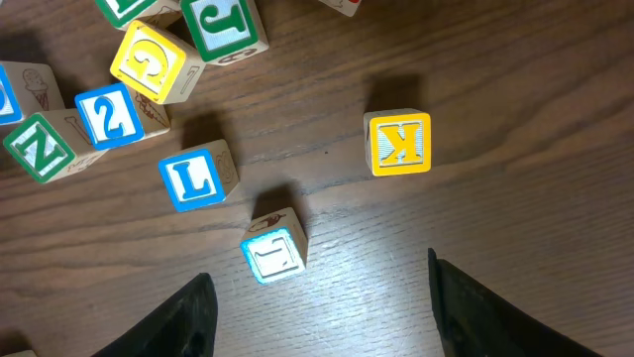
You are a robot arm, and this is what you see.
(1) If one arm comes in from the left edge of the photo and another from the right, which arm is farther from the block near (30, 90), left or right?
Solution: Right
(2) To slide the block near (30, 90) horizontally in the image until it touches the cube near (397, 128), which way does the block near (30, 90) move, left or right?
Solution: Right
